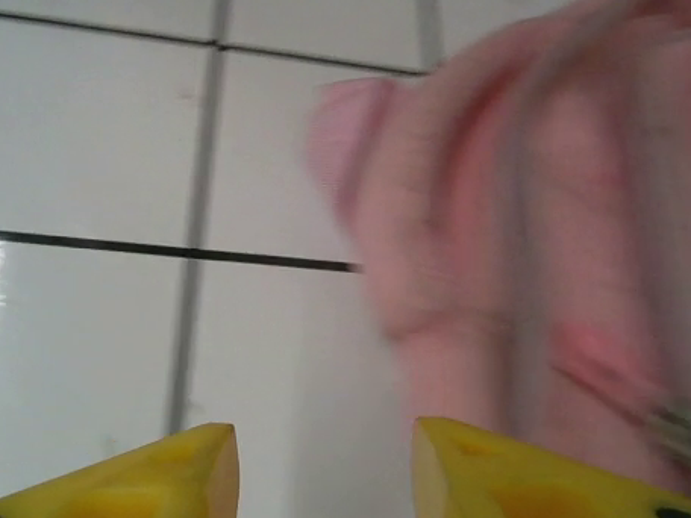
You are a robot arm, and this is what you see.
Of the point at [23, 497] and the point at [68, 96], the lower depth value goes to the point at [23, 497].
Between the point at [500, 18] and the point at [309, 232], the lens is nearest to the point at [309, 232].
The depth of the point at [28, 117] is 22.0 centimetres.
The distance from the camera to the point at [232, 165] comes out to 23.4 centimetres.
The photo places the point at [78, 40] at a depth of 23.9 centimetres.
